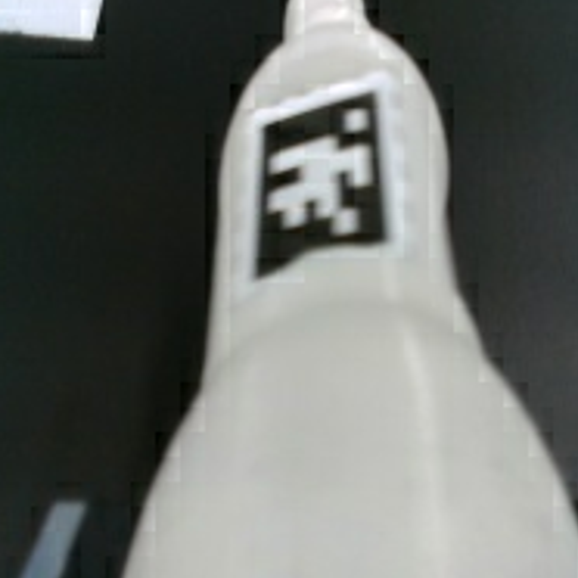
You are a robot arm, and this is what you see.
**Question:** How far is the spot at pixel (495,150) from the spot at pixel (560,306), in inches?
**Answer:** ~1.2 inches

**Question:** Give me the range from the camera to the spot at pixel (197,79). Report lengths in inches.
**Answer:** ~5.5 inches

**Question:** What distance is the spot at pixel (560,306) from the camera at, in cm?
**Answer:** ~11.6 centimetres

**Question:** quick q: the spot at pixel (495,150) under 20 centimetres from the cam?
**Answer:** Yes

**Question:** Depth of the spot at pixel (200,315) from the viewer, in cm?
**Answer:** ~11.6 centimetres

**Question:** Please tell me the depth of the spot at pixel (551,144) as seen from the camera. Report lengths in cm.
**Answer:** ~13.2 centimetres

